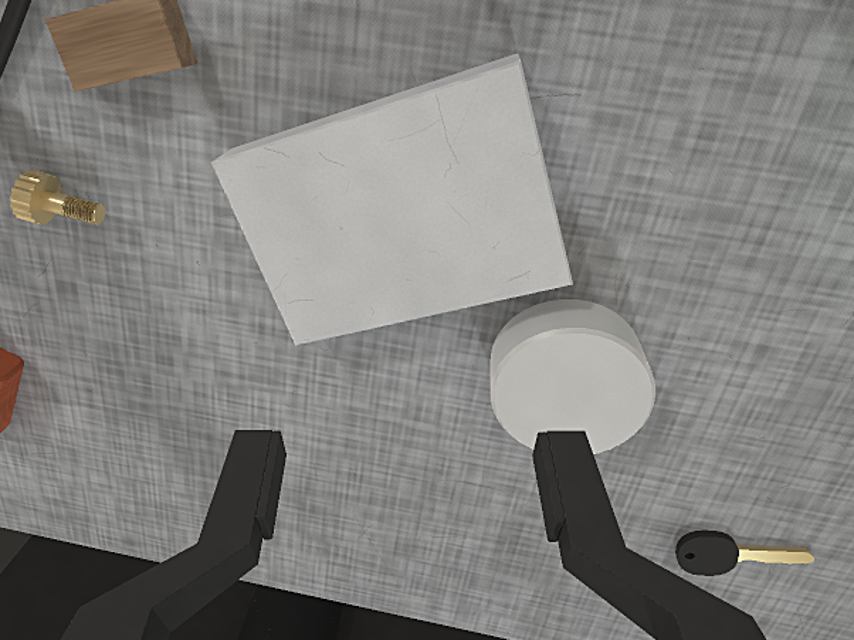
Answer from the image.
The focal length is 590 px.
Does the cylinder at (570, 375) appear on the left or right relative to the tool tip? Looks like right.
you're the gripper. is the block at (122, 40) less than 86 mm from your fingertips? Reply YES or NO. NO.
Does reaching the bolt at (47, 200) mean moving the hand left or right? Looks like left.
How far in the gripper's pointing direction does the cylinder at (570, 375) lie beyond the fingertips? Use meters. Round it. 0.05 m along the approach axis.
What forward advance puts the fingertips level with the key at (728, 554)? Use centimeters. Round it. Around 4 cm to go.
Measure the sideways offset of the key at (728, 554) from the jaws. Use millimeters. Probably 141 mm to the right.
